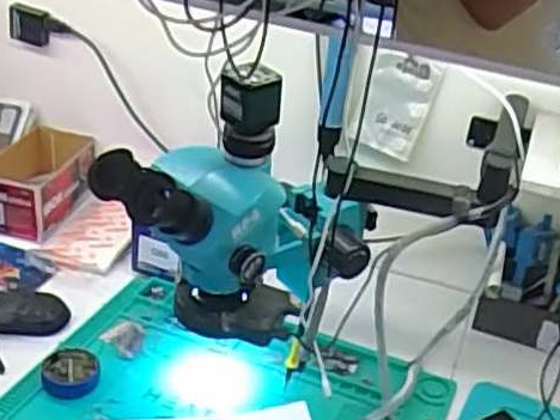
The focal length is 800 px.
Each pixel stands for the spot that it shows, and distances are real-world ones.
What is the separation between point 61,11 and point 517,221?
605mm

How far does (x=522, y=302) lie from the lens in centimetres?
98.7

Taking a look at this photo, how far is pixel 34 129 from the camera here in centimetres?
112.4

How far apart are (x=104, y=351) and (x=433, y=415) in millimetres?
383

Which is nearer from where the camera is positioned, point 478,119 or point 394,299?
point 478,119

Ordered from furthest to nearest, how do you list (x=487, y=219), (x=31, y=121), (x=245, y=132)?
(x=31, y=121), (x=487, y=219), (x=245, y=132)

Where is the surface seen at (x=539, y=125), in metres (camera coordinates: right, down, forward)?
(0.299, -0.098, 0.910)

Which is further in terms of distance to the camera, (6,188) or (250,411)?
(6,188)

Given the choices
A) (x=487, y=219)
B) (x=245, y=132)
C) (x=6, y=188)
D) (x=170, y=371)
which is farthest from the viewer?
(x=6, y=188)

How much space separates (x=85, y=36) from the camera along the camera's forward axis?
96.4cm

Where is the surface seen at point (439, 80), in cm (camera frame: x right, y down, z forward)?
(19.0, -15.4, 94.5)

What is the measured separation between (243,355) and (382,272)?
0.20 meters

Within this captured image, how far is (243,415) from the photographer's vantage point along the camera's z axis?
0.83 meters

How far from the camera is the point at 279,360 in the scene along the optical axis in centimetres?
93.1

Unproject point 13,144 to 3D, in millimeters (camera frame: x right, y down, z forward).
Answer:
(-360, -89, 1110)

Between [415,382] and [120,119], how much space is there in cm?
49.9

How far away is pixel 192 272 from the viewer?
30.53 inches

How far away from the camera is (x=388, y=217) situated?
2.903 ft

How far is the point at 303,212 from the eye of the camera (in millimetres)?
862

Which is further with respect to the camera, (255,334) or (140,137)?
(140,137)

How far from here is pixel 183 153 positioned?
29.51 inches

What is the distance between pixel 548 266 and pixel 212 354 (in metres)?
0.42

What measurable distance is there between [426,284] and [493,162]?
1.112 ft
